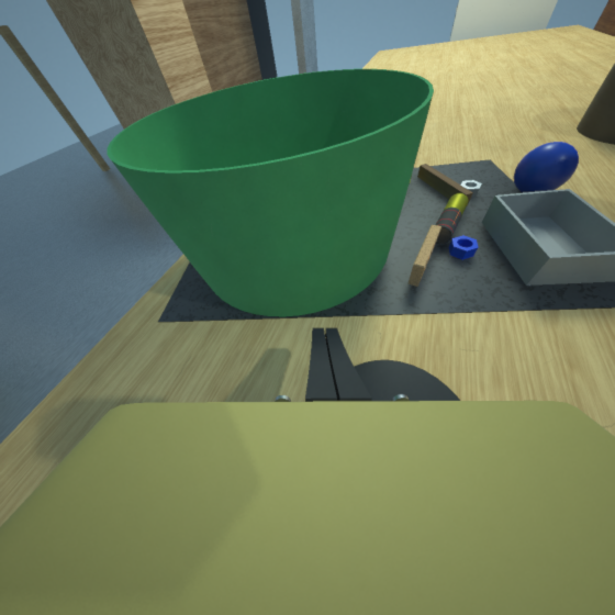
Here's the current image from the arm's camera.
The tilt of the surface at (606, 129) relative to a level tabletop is 87°.
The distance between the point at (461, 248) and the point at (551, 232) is 3.6 inches.
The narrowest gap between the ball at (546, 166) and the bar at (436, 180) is 1.9 inches.
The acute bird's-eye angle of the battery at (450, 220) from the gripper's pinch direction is 56°.
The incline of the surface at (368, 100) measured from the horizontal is 87°.
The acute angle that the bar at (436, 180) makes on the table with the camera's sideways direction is 75°.
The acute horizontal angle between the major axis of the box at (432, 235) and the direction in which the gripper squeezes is 59°.
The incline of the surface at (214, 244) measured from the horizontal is 86°.
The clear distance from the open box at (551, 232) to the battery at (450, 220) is 0.7 inches.
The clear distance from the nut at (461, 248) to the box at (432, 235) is 0.5 inches.
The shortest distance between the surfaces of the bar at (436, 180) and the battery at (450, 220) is 0.2 inches.
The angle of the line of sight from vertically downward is 39°.
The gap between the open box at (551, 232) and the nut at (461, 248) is 0.9 inches.
